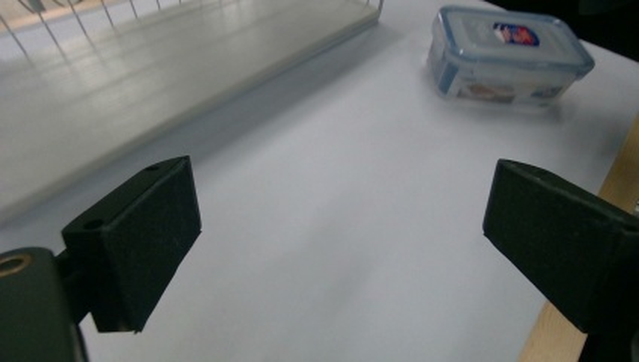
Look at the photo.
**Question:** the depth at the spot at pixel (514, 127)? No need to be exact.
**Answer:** 29 cm.

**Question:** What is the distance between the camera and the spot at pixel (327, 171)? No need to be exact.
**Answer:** 24 cm.

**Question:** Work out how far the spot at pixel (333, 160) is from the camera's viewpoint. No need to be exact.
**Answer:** 25 cm.

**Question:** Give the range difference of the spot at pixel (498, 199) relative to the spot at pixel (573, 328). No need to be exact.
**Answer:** -10 cm.

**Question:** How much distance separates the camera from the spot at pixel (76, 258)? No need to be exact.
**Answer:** 6 cm.

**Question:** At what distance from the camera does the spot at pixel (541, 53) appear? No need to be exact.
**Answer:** 27 cm.

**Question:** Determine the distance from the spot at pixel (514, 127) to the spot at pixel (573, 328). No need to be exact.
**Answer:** 17 cm.

